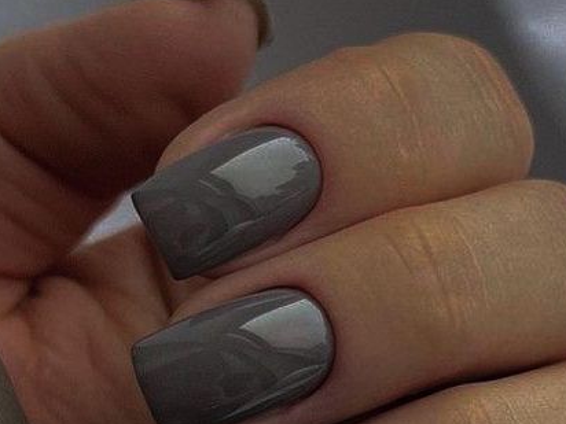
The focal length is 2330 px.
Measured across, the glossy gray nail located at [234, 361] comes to one centimetre.
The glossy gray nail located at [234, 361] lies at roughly twenty centimetres from the camera.
